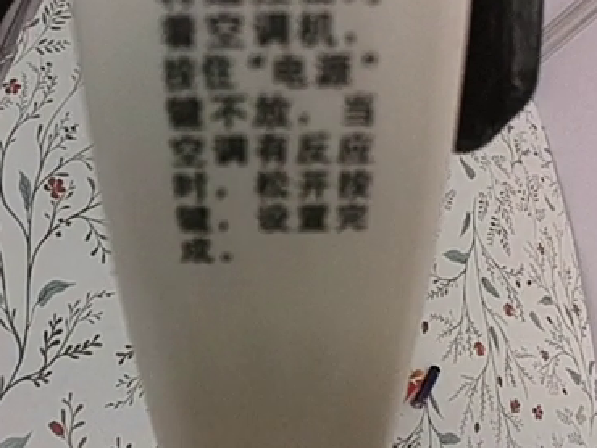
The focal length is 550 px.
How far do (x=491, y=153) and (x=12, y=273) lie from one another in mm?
572

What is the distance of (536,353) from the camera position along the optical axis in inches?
22.11

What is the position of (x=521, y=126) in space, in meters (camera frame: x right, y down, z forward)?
(0.330, -0.138, 0.758)

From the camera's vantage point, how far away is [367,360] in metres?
0.050

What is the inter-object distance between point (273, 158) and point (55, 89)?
414 millimetres

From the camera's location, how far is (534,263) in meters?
0.628

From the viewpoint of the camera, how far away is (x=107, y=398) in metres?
0.326

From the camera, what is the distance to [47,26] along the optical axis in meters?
0.411

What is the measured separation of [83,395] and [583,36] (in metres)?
0.821

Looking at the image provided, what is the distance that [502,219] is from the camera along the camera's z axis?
2.059ft

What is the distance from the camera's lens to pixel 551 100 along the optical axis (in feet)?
2.596

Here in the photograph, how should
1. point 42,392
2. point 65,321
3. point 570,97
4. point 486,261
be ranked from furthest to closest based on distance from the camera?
point 570,97 > point 486,261 > point 65,321 > point 42,392

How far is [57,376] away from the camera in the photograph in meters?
0.315

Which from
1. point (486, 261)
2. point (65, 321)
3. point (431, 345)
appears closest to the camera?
point (65, 321)

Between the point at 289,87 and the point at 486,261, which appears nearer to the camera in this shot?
the point at 289,87

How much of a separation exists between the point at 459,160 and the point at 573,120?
0.262 m

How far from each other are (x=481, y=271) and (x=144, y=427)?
0.385 m

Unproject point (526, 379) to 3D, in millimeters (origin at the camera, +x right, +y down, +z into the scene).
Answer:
(241, 168, 537)

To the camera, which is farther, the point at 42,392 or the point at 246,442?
the point at 42,392

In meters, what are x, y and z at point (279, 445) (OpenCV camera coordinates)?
(-0.002, 0.024, 0.057)

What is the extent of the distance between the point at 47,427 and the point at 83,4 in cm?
33.0

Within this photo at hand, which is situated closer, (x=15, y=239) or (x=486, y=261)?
(x=15, y=239)

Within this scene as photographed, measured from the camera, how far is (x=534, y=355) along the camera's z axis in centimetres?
55.8
